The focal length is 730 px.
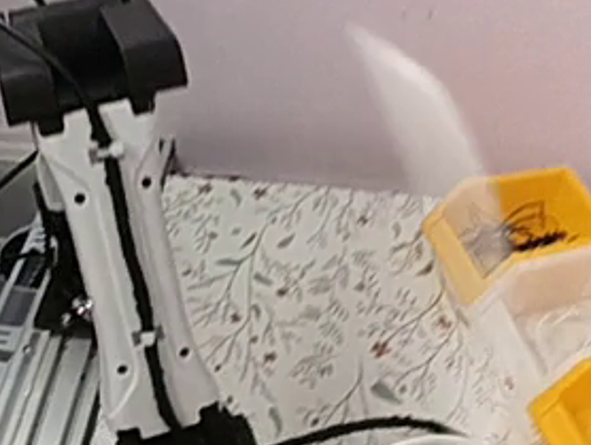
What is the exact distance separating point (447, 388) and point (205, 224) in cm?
31.7

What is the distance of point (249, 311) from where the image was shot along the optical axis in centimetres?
70.3

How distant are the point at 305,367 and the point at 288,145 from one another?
1.090 feet

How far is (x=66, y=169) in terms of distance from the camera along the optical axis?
1.087 ft

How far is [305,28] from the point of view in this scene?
0.789 meters

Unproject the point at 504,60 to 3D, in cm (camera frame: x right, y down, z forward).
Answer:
(24.2, -18.4, 79.7)

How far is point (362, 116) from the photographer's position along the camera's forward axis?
2.825ft

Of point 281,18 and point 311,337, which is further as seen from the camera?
point 281,18

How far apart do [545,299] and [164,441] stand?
0.459 m

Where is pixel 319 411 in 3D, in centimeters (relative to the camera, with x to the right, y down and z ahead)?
(2.2, 16.6, 62.2)

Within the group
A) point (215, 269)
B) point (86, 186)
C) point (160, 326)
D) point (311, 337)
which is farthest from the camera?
point (215, 269)

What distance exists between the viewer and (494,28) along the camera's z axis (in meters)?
0.772

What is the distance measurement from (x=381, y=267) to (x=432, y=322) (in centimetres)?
8.7

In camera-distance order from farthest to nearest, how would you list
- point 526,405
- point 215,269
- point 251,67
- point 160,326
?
point 251,67
point 215,269
point 526,405
point 160,326

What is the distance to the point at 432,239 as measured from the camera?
0.748m

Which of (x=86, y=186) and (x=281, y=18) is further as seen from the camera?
(x=281, y=18)

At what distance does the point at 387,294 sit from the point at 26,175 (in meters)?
0.450

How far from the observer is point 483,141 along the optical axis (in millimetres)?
874

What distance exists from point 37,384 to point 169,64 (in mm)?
399

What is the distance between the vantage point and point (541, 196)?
2.546ft

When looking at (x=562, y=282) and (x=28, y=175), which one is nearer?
(x=562, y=282)

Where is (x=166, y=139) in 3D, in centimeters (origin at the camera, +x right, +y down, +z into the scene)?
(-16.2, -10.5, 90.3)

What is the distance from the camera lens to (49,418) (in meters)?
0.593
